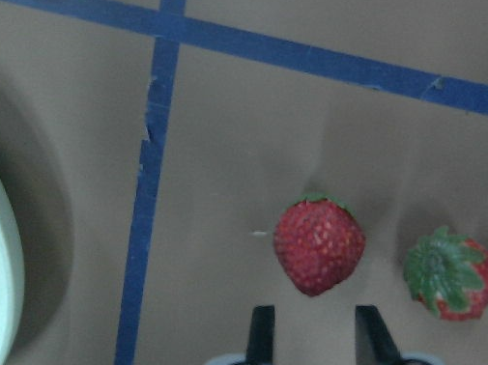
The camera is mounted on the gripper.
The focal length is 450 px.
the strawberry seen at (319, 241) est. width ... 3.2 centimeters.
